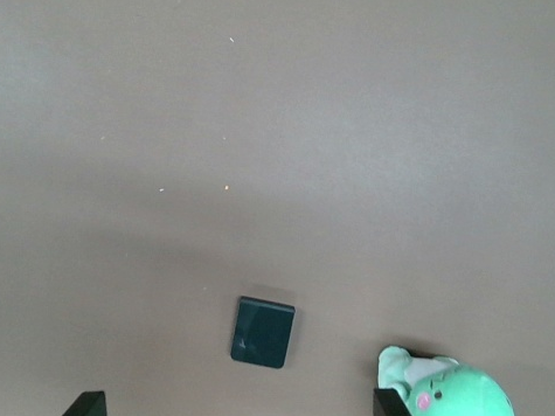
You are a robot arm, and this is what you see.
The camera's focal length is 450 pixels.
range point (505, 160) to the green plush dinosaur at pixel (460, 408) ... 11.9 in
measured distance point (14, 87) to point (157, 32) ... 7.8 in
the green plush dinosaur at pixel (460, 408)-point (157, 32) closer to camera ... the green plush dinosaur at pixel (460, 408)
point (352, 170) camera depth ... 22.2 in
camera-to-point (415, 373) distance ... 19.8 in
distance point (242, 399) to point (415, 373) ... 9.2 in
point (14, 87) depth from viewpoint ... 22.6 in
